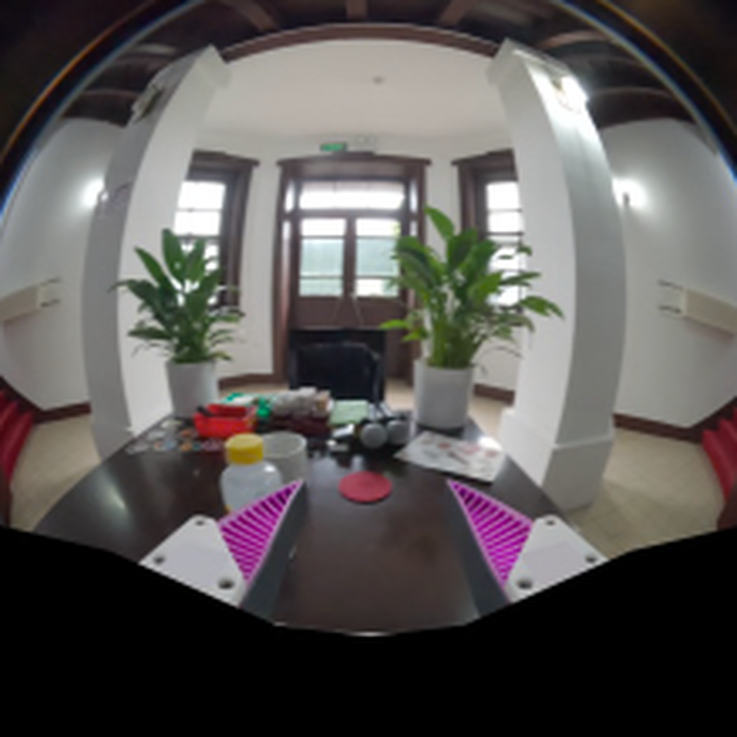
Question: How far does pixel column 355, row 129 lie from the point of view of this shot (centimetres)? Round it.
Answer: 275

Question: What's the distance between the small red disc at column 365, row 489 and the bottle at column 247, row 476 (centimetres)? Round it.
Answer: 26

Question: What distance separates the dark teapot-like vessel at column 385, row 432 from the camera (centimetres)? Round it.
Answer: 59

Question: Report the depth value at the white pillar at column 573, row 281. [centimetres] Round it.
Answer: 97

Question: How much further away from here is the dark wooden door at column 348, row 247 than the small red disc at column 365, row 489 (centimetres)? Round it.
Answer: 311

Question: i need the depth for the dark table at column 365, row 567
[centimetres] Round it.
Answer: 29

Question: Can you tell how far the bottle at column 247, row 476 is from the camera (centimetres)? Round it.
Answer: 25

